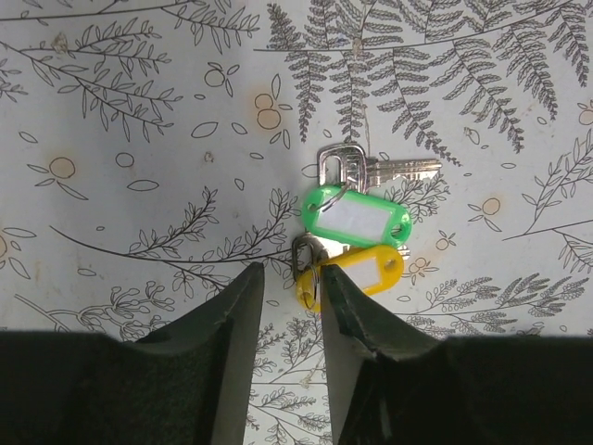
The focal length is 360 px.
Query: How much farther forward along the tool axis is the green-tagged key seen at (343, 215) than the fingertips? Use a full sentence.
Result: In the pointing direction, the distance still to close between the jaws and the green-tagged key seen at (343, 215) is 0.017m.
Query: Before grasping the yellow segment seen at (390, 261), should you move the gripper right? Write 1 for yes and 0 for no.
Result: 1
Query: What's the forward offset of the yellow segment seen at (390, 261) from the fingertips along the tool axis? Use a full sentence.
Result: The approach-axis offset between the TCP and the yellow segment seen at (390, 261) is 0.007m.
Query: Left/right offset of the green-tagged key seen at (343, 215) with respect to the end effector? Use a full sentence.
Result: To line the gripper up with the green-tagged key seen at (343, 215), it needs to move 0.022m right.
